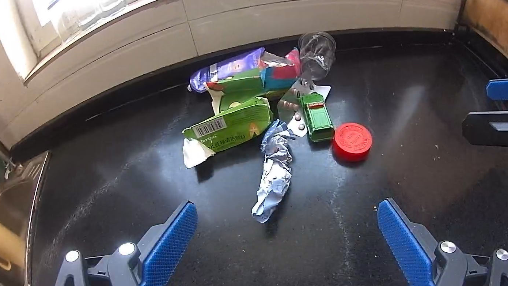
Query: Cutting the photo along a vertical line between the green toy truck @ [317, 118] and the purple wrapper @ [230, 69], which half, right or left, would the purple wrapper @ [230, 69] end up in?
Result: Left.
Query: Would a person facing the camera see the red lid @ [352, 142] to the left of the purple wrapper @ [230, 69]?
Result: Yes.
